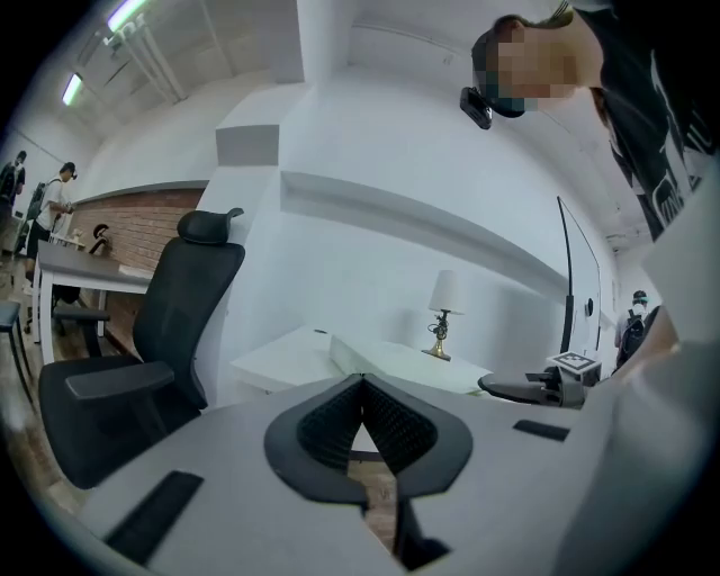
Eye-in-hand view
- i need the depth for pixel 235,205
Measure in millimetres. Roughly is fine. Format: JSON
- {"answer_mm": 658}
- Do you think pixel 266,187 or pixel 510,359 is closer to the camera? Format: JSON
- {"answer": "pixel 266,187"}
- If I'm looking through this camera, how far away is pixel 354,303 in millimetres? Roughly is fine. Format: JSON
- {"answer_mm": 858}
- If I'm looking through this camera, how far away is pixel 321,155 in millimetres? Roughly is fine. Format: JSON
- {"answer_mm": 751}
